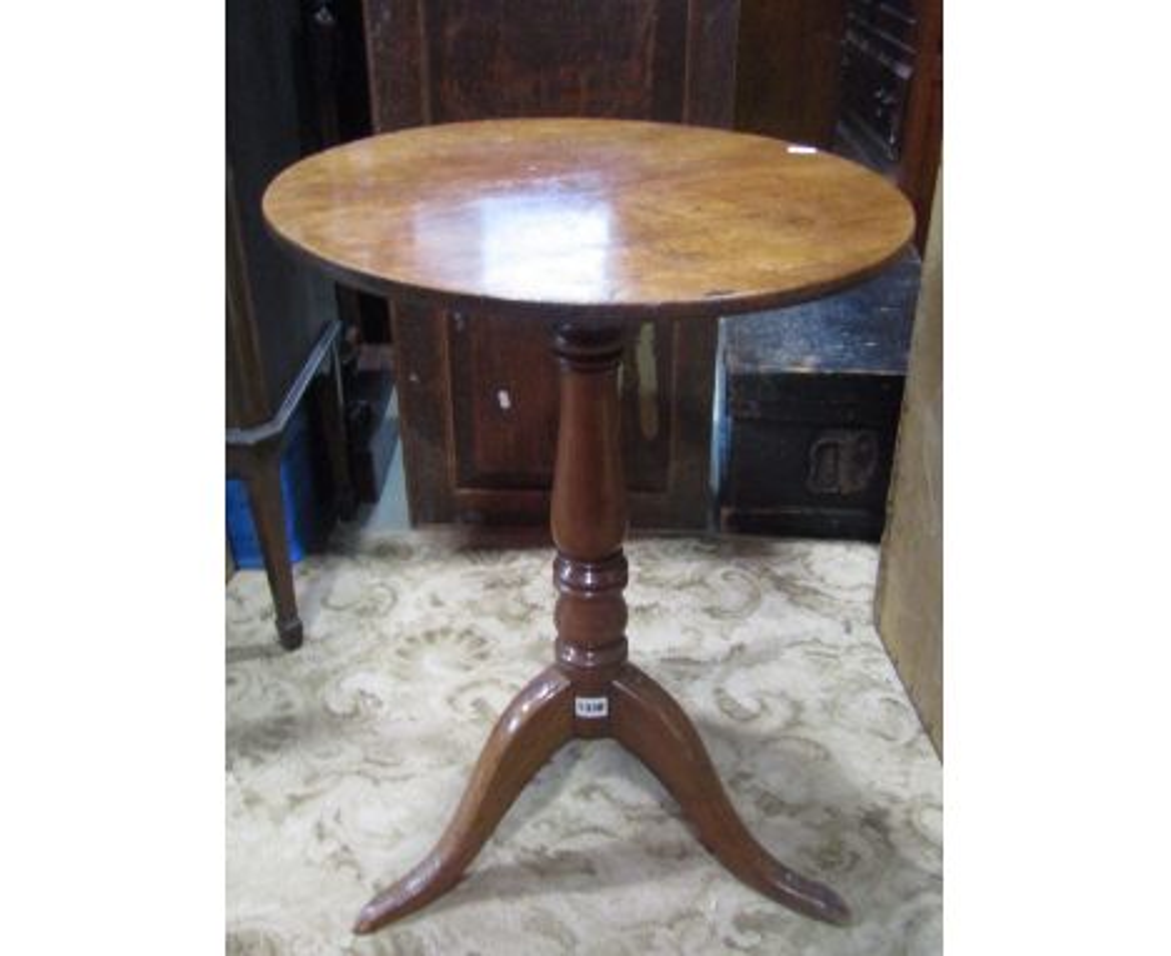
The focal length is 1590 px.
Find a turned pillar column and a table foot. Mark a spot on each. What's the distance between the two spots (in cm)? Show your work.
Turned pillar column: pixel (591, 521), depth ≈ 144.7 cm
Table foot: pixel (484, 794), depth ≈ 150.7 cm
Gap across the image ≈ 28.0 cm
Depth gap = 150.7 - 144.7 = 6.0 cm
Distance = √(gap across the image² + depth gap²) = √(28.0² + 6.0²) = 28.6 cm
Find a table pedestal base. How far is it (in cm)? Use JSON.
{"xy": [596, 671], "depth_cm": 151.0}
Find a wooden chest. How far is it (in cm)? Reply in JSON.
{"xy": [814, 411], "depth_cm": 198.7}
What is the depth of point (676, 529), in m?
2.10
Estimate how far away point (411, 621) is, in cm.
190.2
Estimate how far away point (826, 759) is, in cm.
168.2
